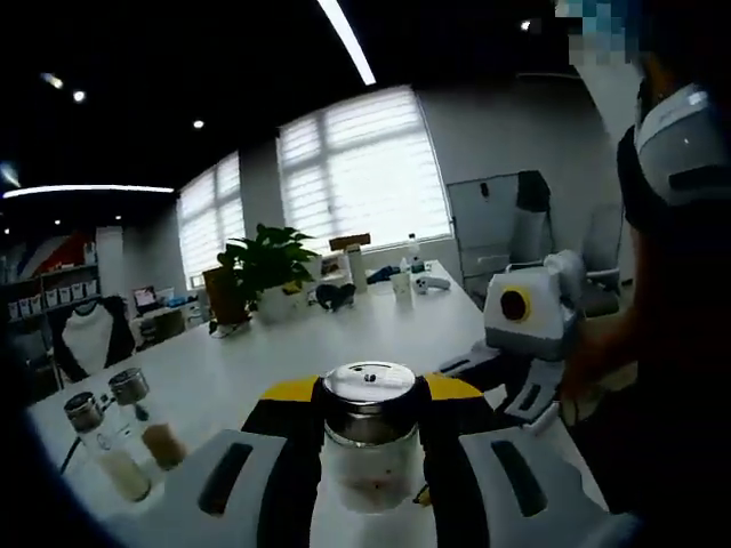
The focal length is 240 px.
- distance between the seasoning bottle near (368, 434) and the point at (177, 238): 4639 mm
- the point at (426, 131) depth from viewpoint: 2079 mm
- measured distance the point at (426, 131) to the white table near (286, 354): 2358 mm
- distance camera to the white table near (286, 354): 501 mm
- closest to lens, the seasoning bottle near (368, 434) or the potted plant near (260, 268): the seasoning bottle
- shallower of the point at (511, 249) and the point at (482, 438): the point at (482, 438)
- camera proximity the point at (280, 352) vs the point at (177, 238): the point at (280, 352)
